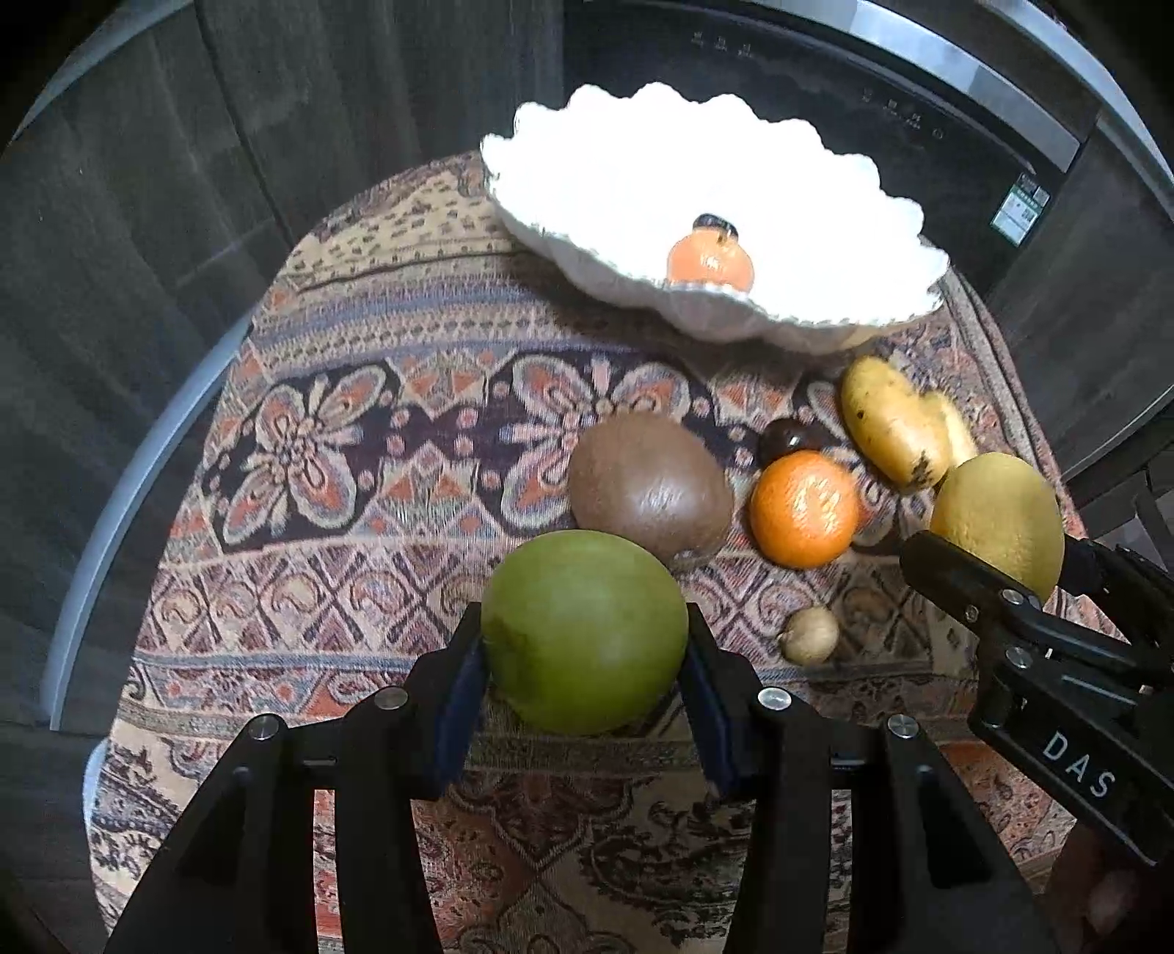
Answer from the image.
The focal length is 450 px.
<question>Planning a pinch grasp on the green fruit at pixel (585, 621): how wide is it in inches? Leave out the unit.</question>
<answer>1.7</answer>
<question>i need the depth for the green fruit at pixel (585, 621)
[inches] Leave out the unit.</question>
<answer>3.3</answer>
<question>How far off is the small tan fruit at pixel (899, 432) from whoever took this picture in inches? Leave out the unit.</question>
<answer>6.6</answer>
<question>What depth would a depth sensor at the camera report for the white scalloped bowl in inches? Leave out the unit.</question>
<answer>9.9</answer>
